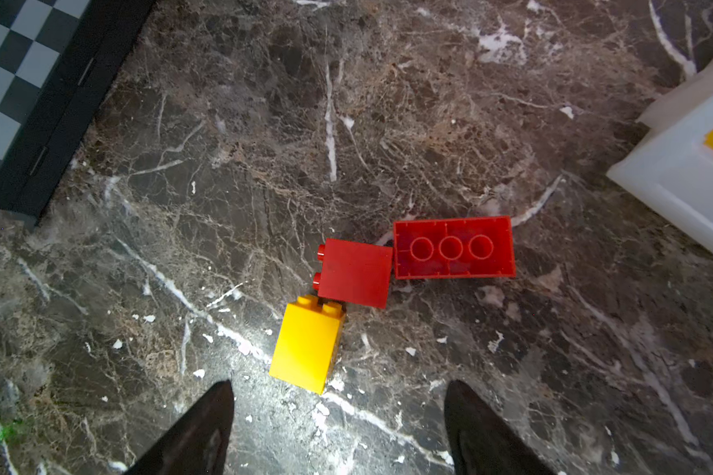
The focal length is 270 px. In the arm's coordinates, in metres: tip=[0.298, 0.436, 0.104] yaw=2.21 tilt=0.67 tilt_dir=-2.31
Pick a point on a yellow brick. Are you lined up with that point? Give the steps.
Yellow brick: pixel (308, 339)
Going straight down, the gripper lands at: (356, 347)
Offset right in the image ≈ -0.025 m
Offset up in the image ≈ 0.008 m
Image right, in the arm's axes = (cos(yaw), sin(yaw)) = (cos(2.21), sin(2.21)) = (-0.597, 0.803)
Image up, in the arm's axes = (-sin(yaw), cos(yaw)) = (-0.803, -0.597)
Move = offset right * image right + offset up * image up = -0.025 * (-0.597, 0.803) + 0.008 * (-0.803, -0.597) = (0.009, -0.025) m
New position = tip + move = (0.298, 0.436) + (0.009, -0.025) = (0.307, 0.411) m
Length of the move = sqrt(0.009^2 + (-0.025)^2) = 0.027 m
Lined up (within 0.02 m)? 0.027 >= 0.02, so no
